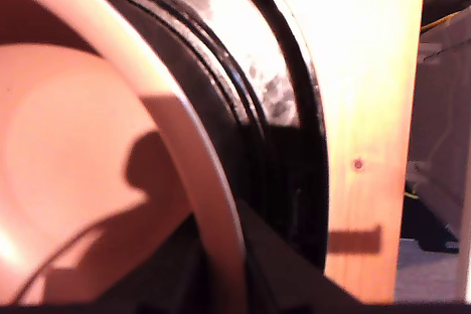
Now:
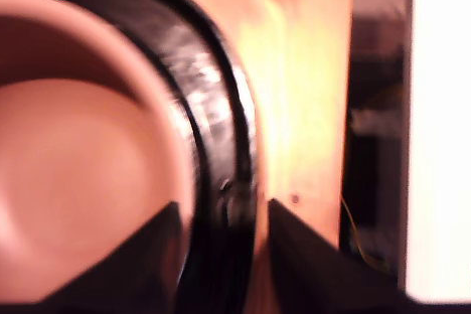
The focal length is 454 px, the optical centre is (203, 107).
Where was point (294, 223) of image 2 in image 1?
on the gripper
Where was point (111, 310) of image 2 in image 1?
on the gripper
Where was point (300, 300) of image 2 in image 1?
on the gripper
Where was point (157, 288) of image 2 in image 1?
on the gripper
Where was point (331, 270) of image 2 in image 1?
on the gripper
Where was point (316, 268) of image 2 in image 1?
on the gripper
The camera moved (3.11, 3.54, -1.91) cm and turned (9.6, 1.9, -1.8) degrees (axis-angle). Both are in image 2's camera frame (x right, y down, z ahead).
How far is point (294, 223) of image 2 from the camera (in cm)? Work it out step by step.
Match in image 1: it moves with the camera, so can't triangulate
Estimated depth ≈ 11.1 cm
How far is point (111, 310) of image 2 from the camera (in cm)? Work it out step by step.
Match in image 1: it moves with the camera, so can't triangulate
Estimated depth ≈ 7.7 cm
